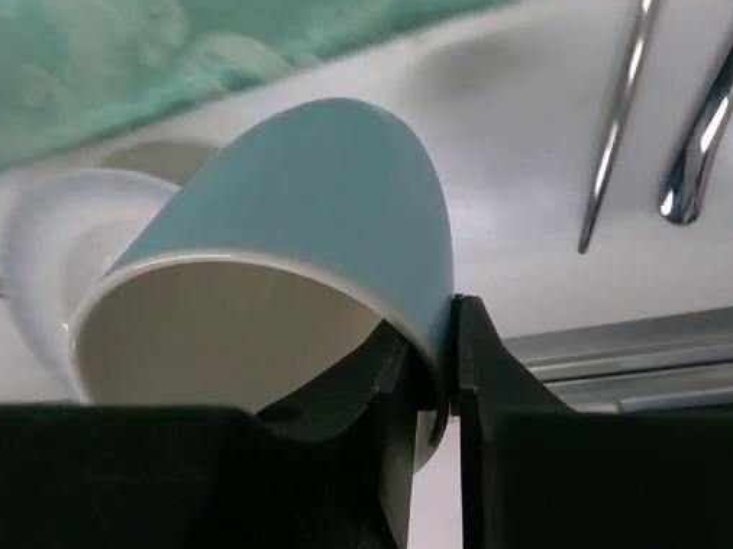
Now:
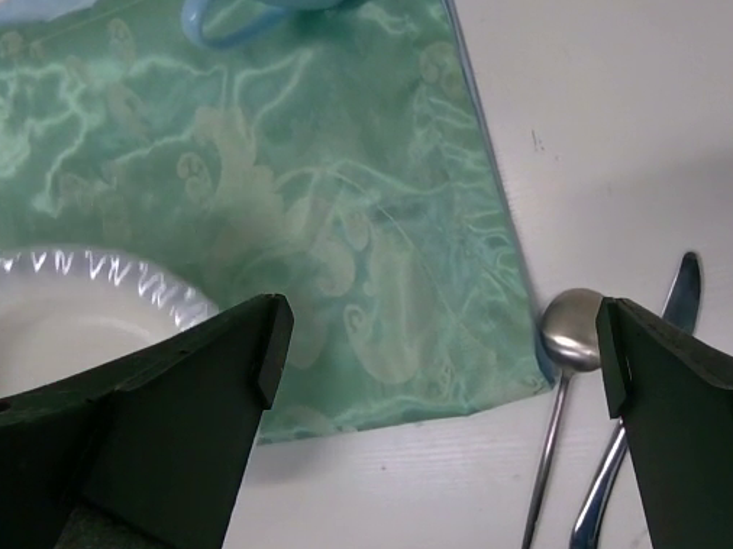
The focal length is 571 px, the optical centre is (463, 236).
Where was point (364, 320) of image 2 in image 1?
out of view
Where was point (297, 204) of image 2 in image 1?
out of view
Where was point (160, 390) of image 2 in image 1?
on the gripper
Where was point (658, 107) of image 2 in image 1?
out of view
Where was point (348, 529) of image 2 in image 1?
hidden
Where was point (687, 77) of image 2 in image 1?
out of view
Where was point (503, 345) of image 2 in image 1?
out of view
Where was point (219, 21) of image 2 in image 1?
out of view
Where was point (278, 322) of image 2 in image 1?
on the gripper
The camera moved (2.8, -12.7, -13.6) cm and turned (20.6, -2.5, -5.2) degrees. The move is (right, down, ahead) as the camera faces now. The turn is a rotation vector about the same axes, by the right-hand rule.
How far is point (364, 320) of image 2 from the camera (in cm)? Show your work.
Match in image 1: out of view, so can't triangulate
Depth by eye ≈ 39.9 cm
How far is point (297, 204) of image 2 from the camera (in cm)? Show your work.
Match in image 1: out of view, so can't triangulate
Depth by eye ≈ 39.9 cm
